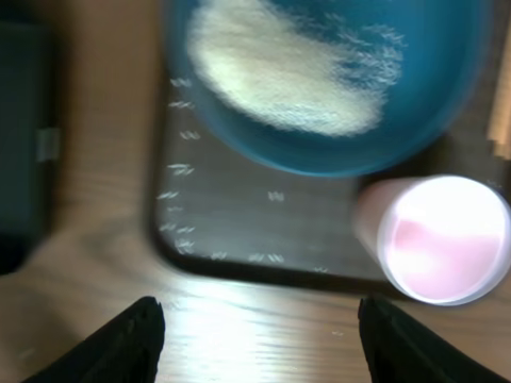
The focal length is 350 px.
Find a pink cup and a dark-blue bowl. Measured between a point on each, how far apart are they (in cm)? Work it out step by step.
Pink cup: at (437, 232), depth ≈ 26.0 cm
Dark-blue bowl: at (441, 26), depth ≈ 24.1 cm
Gap in the image plane ≈ 14.8 cm
Depth gap = 26.0 - 24.1 = 1.9 cm
Total distance = √(gap in the image plane² + depth gap²) = √(14.8² + 1.9²) = 14.9 cm
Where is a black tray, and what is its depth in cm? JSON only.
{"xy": [251, 221], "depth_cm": 27.5}
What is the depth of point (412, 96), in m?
0.253
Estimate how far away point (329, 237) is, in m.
0.281
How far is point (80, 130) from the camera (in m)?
0.260
